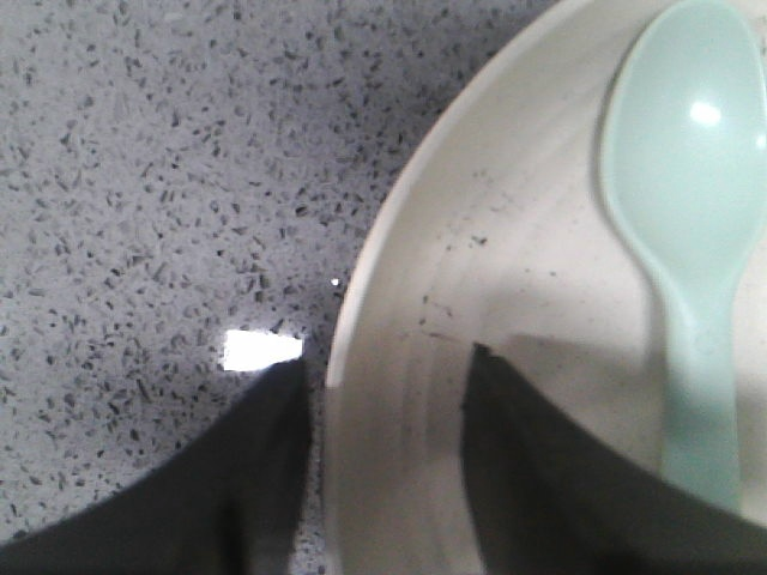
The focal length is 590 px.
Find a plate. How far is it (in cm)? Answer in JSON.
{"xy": [494, 248], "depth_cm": 12.8}
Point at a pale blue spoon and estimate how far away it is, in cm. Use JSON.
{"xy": [683, 161], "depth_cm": 12.2}
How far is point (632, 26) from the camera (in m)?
0.122
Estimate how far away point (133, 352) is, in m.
0.137
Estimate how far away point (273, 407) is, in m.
0.096
